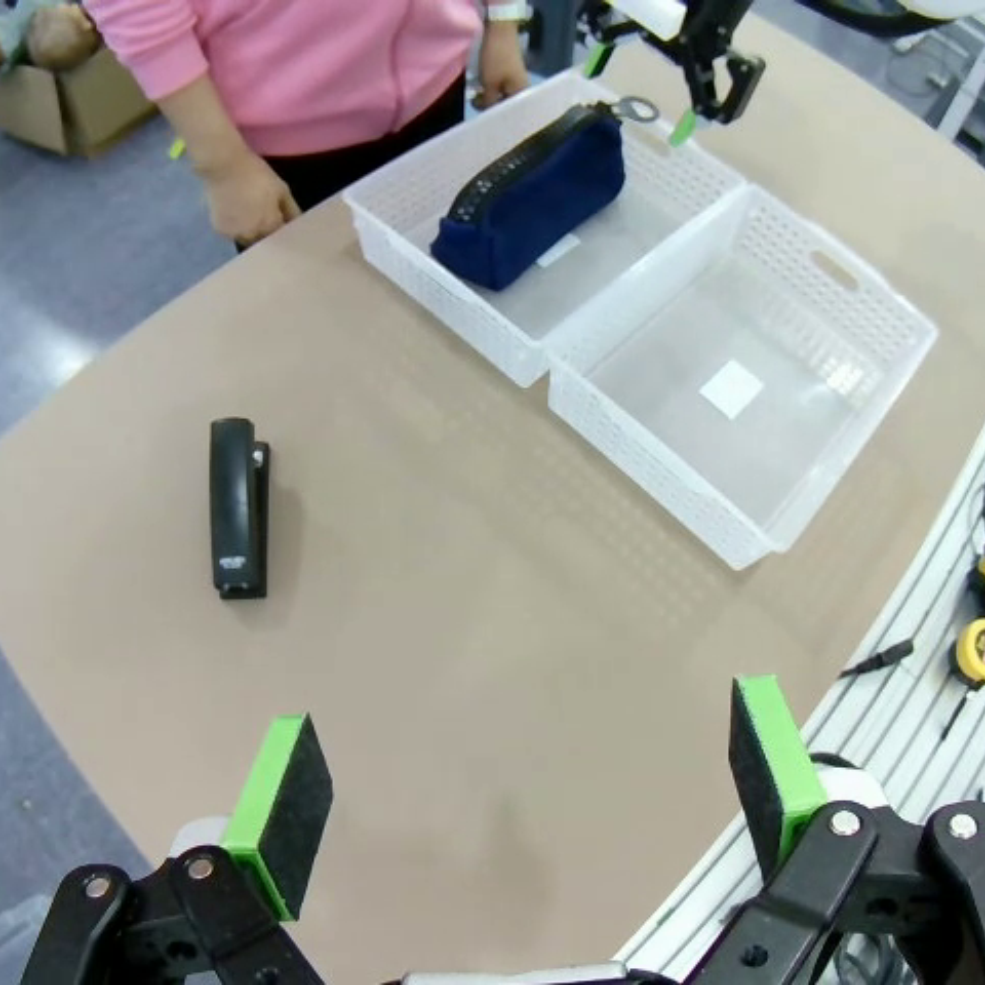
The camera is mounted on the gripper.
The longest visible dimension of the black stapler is 5 in.
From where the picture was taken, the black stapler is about 19 in away.
